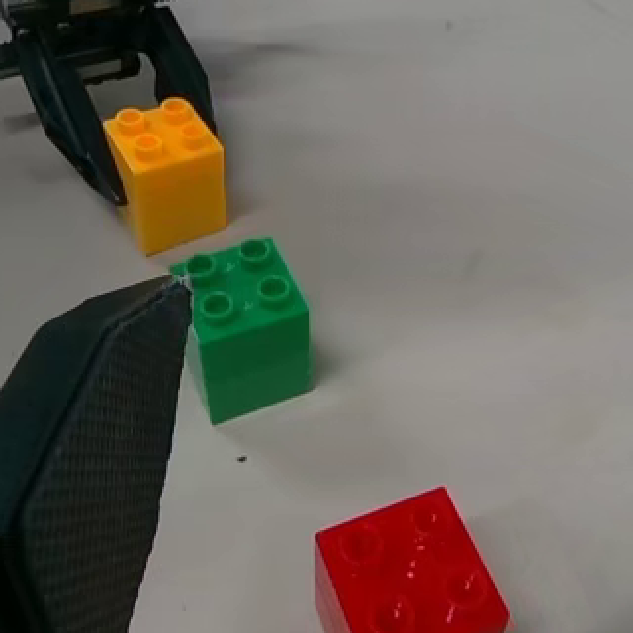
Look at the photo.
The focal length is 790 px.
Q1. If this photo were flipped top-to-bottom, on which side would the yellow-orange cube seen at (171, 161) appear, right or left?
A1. Left.

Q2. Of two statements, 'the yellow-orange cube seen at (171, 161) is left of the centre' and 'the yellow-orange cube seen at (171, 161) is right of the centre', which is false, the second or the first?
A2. The second.

